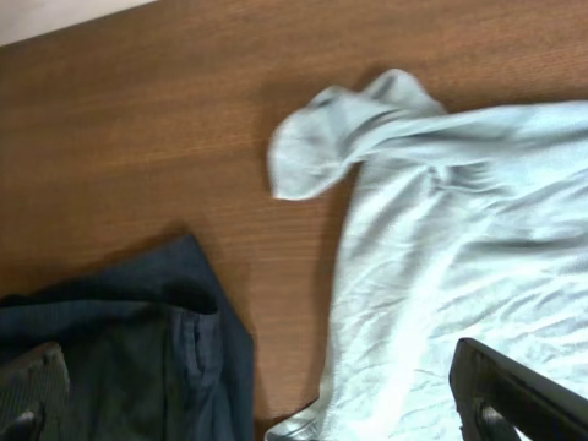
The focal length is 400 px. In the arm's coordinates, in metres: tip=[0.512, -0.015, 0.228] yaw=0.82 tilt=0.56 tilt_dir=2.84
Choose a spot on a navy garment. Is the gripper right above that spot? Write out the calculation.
Navy garment: pixel (161, 288)
Spot straight below the gripper: (336, 277)
Offset right in the image ≈ -0.147 m
Offset up in the image ≈ -0.014 m
Image right, in the arm's axes = (cos(yaw), sin(yaw)) = (cos(0.82), sin(0.82)) = (0.682, 0.731)
Image up, in the arm's axes = (-sin(yaw), cos(yaw)) = (-0.731, 0.682)
Move = offset right × image right + offset up × image up = -0.147 × (0.682, 0.731) + (-0.014) × (-0.731, 0.682) = (-0.090, -0.117) m
New position = tip + move = (0.512, -0.015) + (-0.090, -0.117) = (0.422, -0.132) m
Length of the move = √((-0.090)² + (-0.117)²) = 0.148 m
Lined up (within 0.02 m)? 0.148 ≥ 0.02, so no
